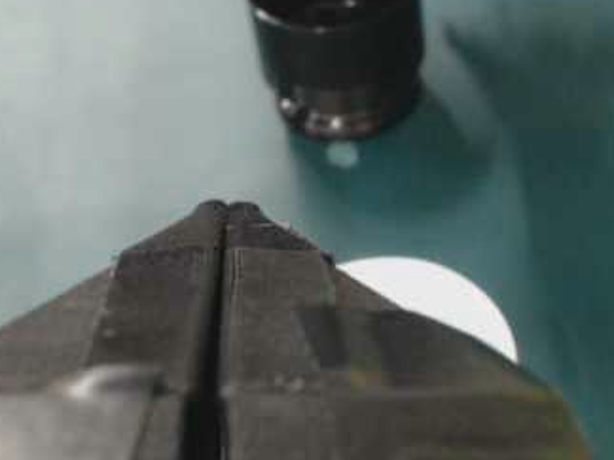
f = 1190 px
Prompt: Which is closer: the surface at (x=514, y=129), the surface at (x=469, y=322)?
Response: surface at (x=469, y=322)

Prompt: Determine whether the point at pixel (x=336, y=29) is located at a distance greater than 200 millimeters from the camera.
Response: yep

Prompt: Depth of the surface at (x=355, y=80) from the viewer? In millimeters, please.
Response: 477

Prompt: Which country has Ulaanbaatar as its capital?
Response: Ulaanbaatar is the capital of Mongolia.

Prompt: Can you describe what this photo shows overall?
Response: A dark gripper with its two jaws together reaches in from the bottom over a teal-green surface. A shiny black cylindrical object stands near the top, and part of a flat-looking white object with a curved edge shows from behind the gripper.

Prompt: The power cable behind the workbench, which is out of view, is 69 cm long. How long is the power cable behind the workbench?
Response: The power cable is 69 cm long.

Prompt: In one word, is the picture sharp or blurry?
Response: Blurry

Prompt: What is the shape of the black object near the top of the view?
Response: Roughly cylindrical

